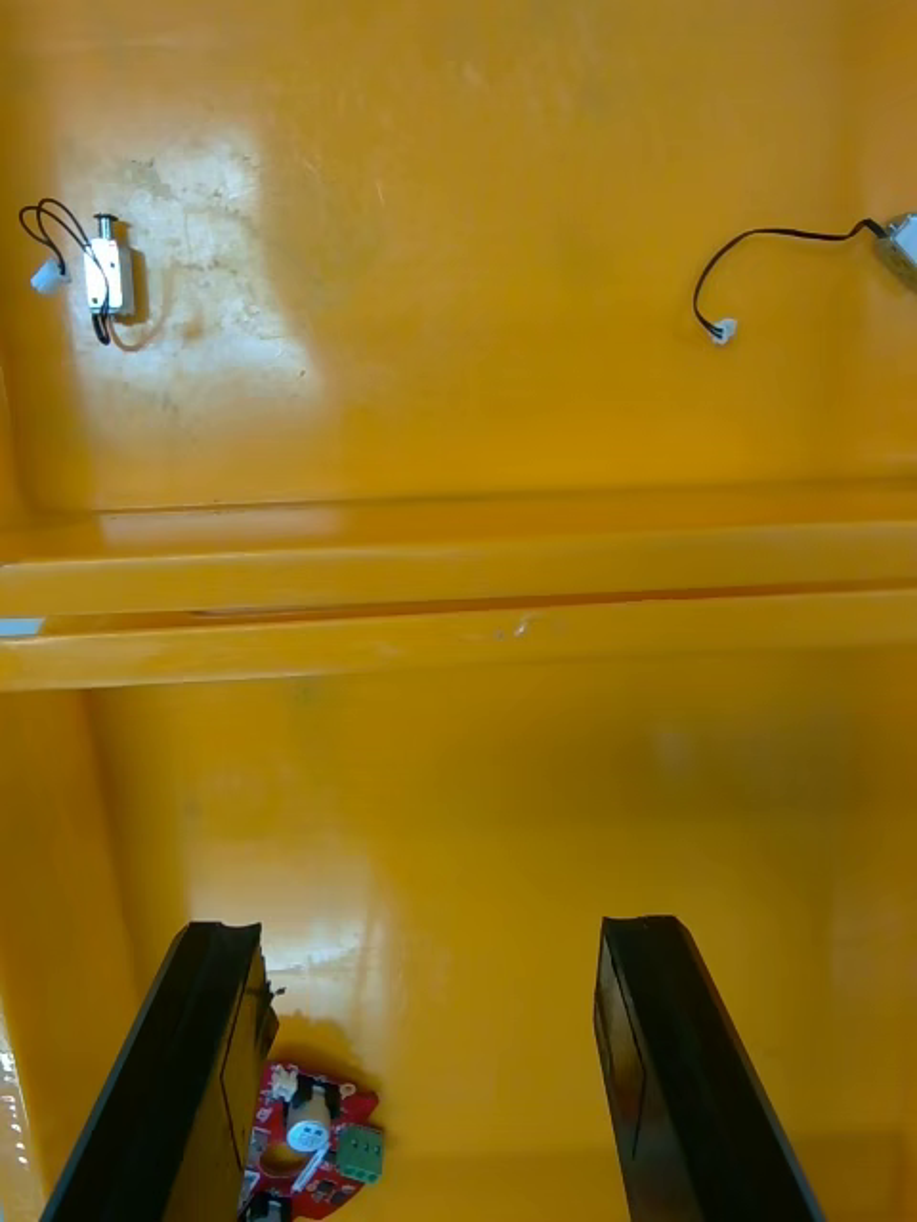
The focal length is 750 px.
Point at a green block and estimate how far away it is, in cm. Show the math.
Location: (358, 1152)
Edge pixels: (337, 1151), (380, 1156)
Apparent size = √((380 - 337)² + (1156 - 1151)²) = 43 px
Actual size ≈ 1.7 cm
Distance = focal length × actual size / apparent size = 750 × 1.7 / 43 = 29.7 cm
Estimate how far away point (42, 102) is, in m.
0.218
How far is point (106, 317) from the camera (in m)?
0.232
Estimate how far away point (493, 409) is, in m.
0.239
